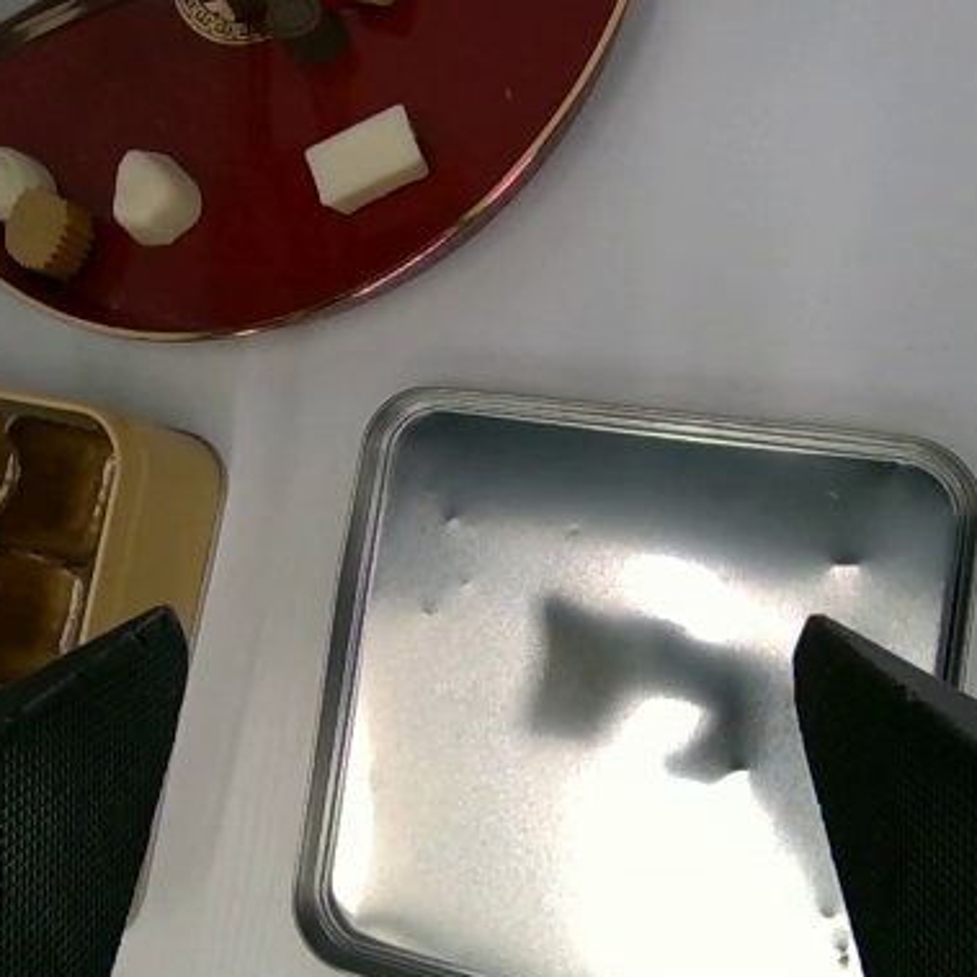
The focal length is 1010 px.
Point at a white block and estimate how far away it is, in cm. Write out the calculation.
Position in the image: (364, 161)
Endpoints: (317, 186), (414, 139)
Size in the image = sqrt((414 - 317)**2 + (186 - 139)**2) = 108 px
Real size ~ 3.6 cm
Depth = focal length * real size / size in the image = 1010 * 3.6 / 108 = 33.7 cm
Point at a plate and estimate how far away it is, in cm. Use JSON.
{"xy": [491, 45], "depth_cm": 33.7}
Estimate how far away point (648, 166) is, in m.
0.321
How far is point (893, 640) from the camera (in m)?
0.286
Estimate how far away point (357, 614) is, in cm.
33.2
